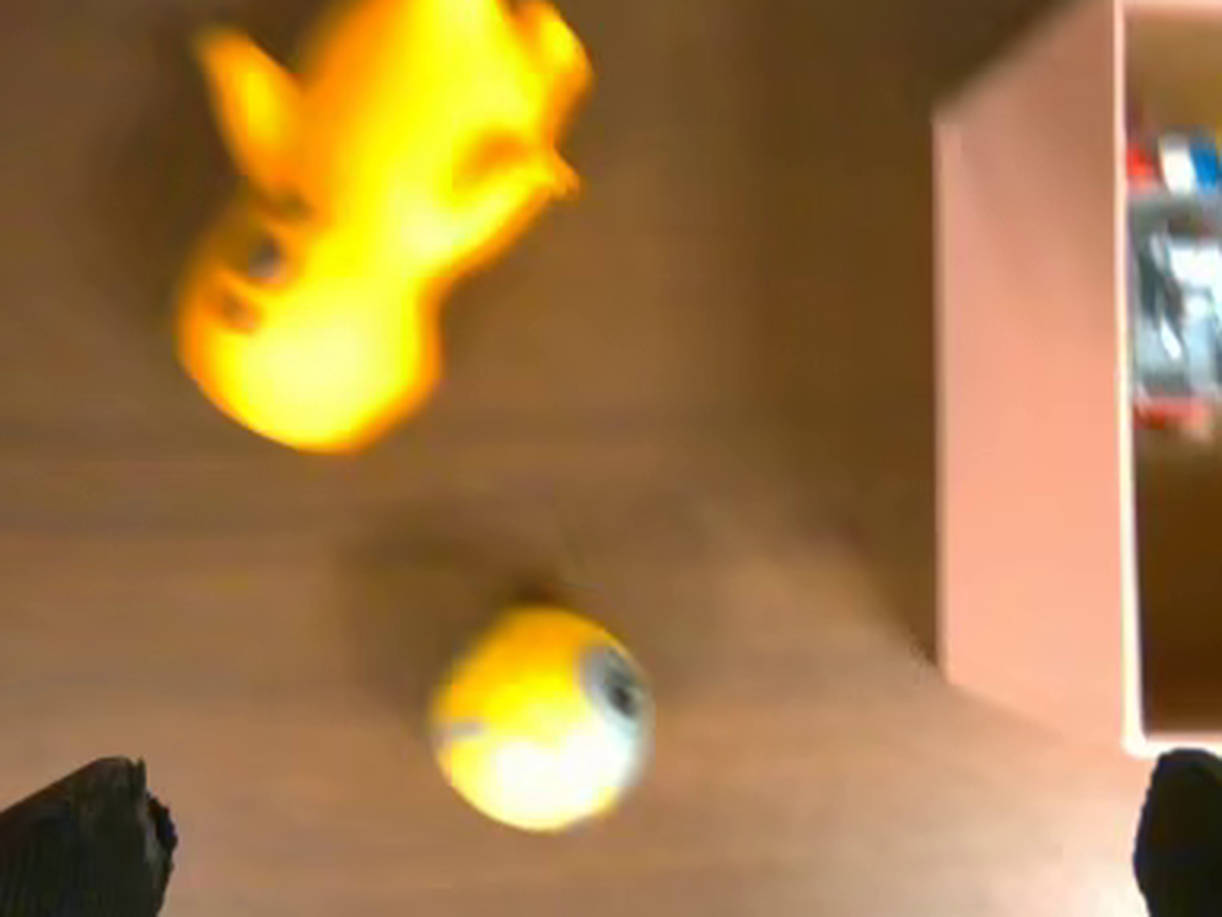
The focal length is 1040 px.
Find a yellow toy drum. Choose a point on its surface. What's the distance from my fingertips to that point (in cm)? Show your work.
Where the fingertips would meet: pixel (648, 811), depth ≈ 9.5 cm
Yellow toy drum: pixel (539, 711), depth ≈ 26.2 cm
Ahead = object depth - fingertip depth = 26.2 - 9.5 = 16.7 cm
Right of the fingertips ≈ -2.9 cm
Down from the fingertips ≈ 3.4 cm
Straight-line distance = sqrt(ahead^2 + right^2 + down^2) = sqrt(16.7^2 + (-2.9)^2 + 3.4^2) = 17.3 cm
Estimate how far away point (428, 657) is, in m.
0.313
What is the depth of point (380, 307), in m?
0.267
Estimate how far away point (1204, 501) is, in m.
0.349
